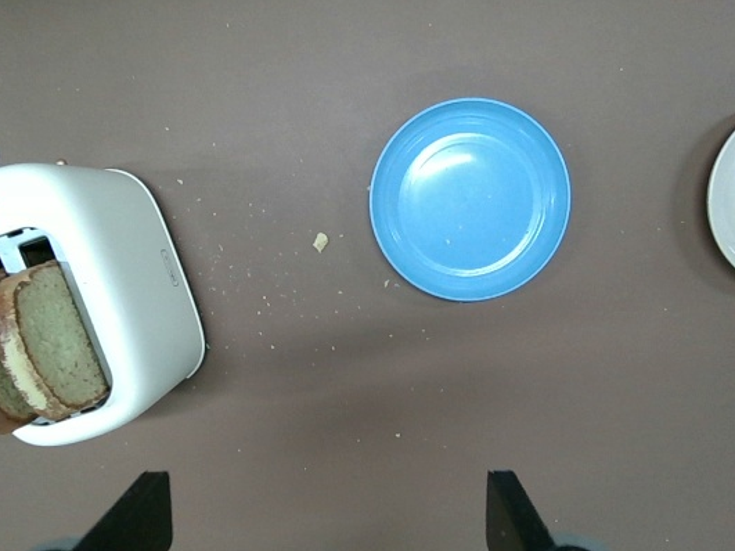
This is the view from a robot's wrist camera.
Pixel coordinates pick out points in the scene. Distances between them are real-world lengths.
(1) Please compute the straight-line distance between the point at (360, 301) and the point at (357, 33).
Solution: roughly 0.269 meters
(2) Guess how far the point at (649, 46) is from the lens.
Solution: Roughly 0.530 meters.
(3) What's the camera depth reading for the point at (616, 310)?
Solution: The point at (616, 310) sits about 0.562 meters away.
(4) Need depth of the point at (530, 398) from the camera.
Solution: About 0.576 meters from the camera.
